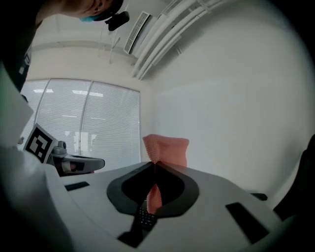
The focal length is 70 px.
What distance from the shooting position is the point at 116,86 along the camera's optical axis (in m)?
1.386

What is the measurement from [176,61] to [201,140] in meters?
1.417

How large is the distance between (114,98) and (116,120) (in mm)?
481

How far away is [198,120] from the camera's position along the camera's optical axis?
80.3 cm

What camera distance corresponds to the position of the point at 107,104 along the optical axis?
1.237 m

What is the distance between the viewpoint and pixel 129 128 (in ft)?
4.607

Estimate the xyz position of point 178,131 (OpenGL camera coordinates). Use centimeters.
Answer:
(30.2, -9.2, -106.1)

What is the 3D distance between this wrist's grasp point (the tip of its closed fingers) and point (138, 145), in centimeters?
143.0

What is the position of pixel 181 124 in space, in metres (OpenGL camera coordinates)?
(0.328, 0.015, -1.027)

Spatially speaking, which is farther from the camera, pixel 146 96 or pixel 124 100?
pixel 146 96

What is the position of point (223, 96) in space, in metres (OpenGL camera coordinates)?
(0.650, 0.285, -0.569)

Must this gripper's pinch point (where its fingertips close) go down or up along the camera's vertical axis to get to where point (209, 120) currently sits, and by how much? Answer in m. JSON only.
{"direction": "up", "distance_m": 0.101}

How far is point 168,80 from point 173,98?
16.97 inches

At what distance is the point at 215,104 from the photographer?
64.0 cm

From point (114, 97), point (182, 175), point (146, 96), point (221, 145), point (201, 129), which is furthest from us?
point (146, 96)

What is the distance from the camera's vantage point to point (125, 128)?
1362 mm

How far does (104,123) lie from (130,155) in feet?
2.477

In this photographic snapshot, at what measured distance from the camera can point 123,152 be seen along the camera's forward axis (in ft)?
4.094

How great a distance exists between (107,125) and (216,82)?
170.5cm

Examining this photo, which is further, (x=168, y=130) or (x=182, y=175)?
(x=168, y=130)

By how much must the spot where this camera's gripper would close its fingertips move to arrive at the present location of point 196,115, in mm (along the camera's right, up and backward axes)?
(474, 167, -723)

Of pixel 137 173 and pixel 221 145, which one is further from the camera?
pixel 221 145

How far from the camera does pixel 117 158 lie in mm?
1165

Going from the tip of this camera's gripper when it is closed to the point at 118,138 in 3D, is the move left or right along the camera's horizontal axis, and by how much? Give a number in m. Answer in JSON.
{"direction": "left", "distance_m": 0.717}

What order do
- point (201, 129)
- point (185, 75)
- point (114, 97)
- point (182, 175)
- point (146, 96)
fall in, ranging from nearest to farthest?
point (182, 175), point (201, 129), point (185, 75), point (114, 97), point (146, 96)

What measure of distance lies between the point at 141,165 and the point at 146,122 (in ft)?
5.072

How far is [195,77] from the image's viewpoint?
2.698ft
